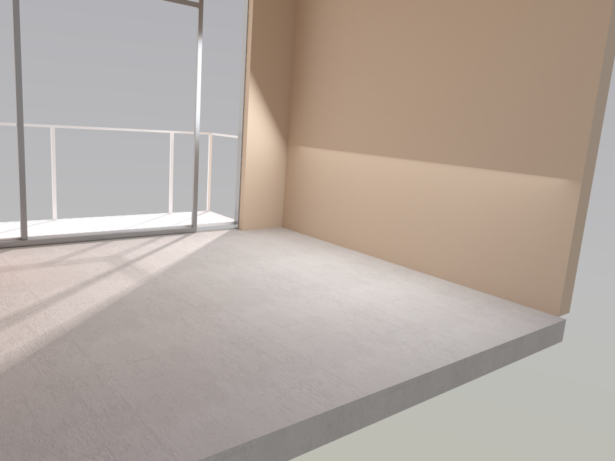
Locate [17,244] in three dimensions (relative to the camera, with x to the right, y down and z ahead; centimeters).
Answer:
(-264, 12, 484)

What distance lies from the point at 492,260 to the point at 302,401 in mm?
2493

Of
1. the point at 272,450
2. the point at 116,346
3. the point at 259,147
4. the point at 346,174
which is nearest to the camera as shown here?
the point at 272,450

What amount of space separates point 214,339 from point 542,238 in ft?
8.46

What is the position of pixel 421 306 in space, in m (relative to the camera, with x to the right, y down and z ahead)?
(0.86, 0.57, 4.02)

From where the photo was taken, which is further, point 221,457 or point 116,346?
point 116,346

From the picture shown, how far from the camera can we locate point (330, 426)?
8.20ft

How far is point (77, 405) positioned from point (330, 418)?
1141 mm

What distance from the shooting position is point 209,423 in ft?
7.54

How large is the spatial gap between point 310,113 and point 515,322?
3322 millimetres

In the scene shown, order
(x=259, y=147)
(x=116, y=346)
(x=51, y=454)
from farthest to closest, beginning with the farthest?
1. (x=259, y=147)
2. (x=116, y=346)
3. (x=51, y=454)

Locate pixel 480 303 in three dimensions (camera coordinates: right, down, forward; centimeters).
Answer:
(136, 57, 420)

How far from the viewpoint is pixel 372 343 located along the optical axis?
3.28 meters

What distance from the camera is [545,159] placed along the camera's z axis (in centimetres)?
400

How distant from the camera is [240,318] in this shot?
352 centimetres

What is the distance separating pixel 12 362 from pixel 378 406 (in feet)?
6.16

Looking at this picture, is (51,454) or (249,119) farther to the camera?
(249,119)

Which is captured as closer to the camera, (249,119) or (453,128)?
(453,128)

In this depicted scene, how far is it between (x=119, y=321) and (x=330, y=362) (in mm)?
1363

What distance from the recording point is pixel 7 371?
2611 mm

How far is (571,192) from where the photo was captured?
3.87m

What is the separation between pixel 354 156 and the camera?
5550 millimetres

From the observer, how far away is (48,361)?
2751 mm
